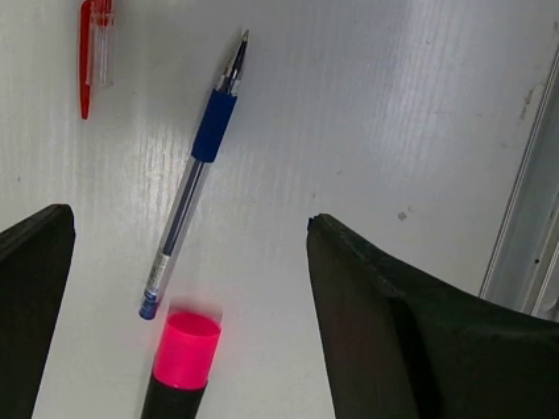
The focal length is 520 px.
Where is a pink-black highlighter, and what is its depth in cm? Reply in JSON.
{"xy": [191, 334], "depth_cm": 23.6}
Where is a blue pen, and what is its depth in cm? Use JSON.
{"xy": [224, 96], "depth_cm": 20.4}
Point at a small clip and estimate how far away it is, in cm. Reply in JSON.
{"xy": [98, 8], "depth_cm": 19.6}
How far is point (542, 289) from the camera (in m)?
0.243
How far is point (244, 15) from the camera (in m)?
0.199
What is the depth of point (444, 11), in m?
0.198
